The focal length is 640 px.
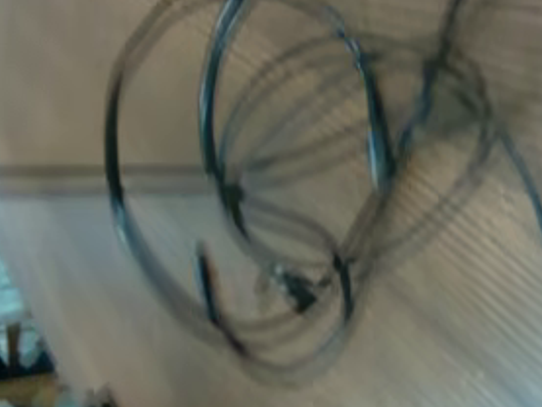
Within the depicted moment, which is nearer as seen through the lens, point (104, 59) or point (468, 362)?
point (468, 362)

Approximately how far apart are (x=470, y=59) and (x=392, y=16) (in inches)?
2.20

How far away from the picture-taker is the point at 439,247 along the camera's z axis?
0.311 m

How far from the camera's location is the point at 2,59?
80.4 centimetres

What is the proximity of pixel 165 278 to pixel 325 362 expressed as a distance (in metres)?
0.188

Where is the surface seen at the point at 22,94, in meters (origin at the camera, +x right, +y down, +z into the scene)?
(-0.287, -0.125, 0.757)

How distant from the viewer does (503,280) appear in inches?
11.16

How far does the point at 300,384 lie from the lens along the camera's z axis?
0.392 m

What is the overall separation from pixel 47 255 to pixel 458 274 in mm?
527

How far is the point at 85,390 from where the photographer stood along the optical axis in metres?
0.642

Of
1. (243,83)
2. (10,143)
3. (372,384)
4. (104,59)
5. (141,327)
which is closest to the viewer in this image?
(372,384)

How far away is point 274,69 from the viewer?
40.8cm

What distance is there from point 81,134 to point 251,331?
0.309 meters

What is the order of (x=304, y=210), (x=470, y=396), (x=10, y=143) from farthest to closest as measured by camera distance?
(x=10, y=143) → (x=304, y=210) → (x=470, y=396)

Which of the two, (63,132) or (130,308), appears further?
(63,132)

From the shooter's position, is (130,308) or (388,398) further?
(130,308)

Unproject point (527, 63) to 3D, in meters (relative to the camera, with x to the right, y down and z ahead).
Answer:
(0.113, -0.061, 0.275)

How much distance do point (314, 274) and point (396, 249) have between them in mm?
66

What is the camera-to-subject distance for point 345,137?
0.361m

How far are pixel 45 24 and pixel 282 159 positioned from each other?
421 millimetres

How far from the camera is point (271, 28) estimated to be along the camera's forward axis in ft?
1.349

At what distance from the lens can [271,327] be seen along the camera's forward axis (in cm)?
41.4

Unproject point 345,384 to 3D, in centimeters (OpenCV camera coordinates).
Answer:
(4.3, 10.5, 36.2)
